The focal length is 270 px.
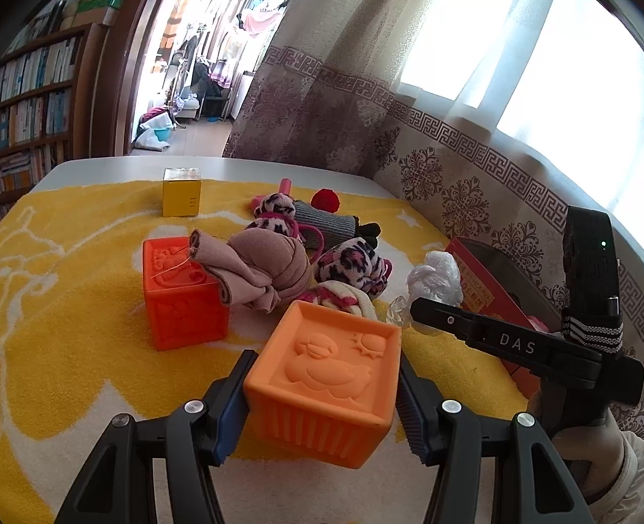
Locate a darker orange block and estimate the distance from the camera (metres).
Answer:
(181,292), 0.128 metres

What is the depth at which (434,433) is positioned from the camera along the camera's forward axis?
63 mm

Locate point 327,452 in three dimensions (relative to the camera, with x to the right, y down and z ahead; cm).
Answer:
(0.2, 7.8, 8.9)

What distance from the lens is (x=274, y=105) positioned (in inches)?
20.10

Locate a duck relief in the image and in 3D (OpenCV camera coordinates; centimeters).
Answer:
(328,383), at (0.2, 4.3, 8.7)

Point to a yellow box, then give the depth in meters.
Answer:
(181, 190), 0.254 meters

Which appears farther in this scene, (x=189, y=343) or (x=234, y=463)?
(x=189, y=343)

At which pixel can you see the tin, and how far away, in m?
(483,284), 0.290 m

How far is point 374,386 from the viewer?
8.9cm

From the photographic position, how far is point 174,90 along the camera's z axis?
100.55 inches

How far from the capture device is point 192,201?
0.878 feet

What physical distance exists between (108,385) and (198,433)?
10.2cm

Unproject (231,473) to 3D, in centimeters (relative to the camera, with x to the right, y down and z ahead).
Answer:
(-4.8, 10.7, 9.8)

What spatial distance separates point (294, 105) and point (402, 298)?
535 mm

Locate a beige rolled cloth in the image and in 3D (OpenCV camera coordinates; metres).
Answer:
(258, 267), at (-0.041, 0.003, 0.168)

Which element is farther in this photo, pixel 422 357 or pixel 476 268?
pixel 476 268

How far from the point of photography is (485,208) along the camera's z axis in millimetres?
439

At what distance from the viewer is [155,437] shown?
58mm

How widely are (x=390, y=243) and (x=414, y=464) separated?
308 mm

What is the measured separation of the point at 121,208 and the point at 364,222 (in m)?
0.350

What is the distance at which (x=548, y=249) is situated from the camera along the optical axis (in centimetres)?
32.9

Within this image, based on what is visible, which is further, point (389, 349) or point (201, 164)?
point (201, 164)
